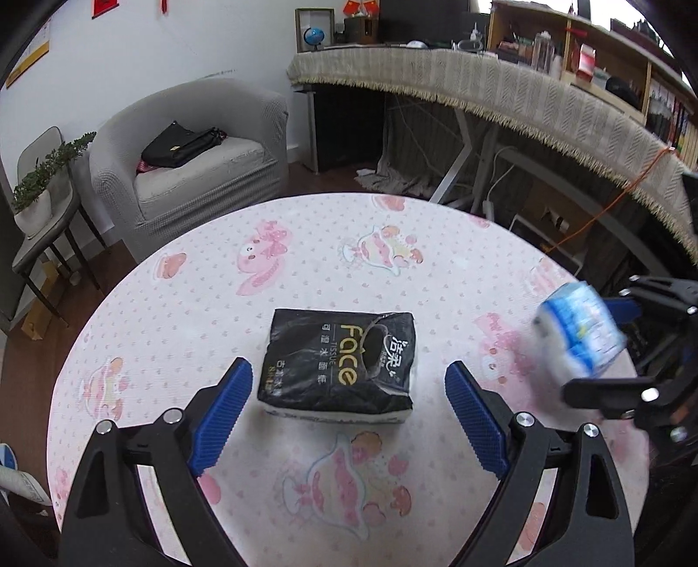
Query: I'd like the distance from the camera to point [562, 231].
[a] 76 centimetres [b] 127 centimetres [c] 27 centimetres [d] 46 centimetres
Result: a
Query: Depth of point [319, 426] from the viewer?
[a] 12 centimetres [b] 8 centimetres
Result: a
Query: Need depth of point [380, 94] from the camera.
[a] 236 centimetres [b] 120 centimetres [c] 86 centimetres [d] 168 centimetres
Result: b
Query: Distance from point [419, 89] to point [319, 426]?
[a] 92 centimetres [b] 162 centimetres
Result: a
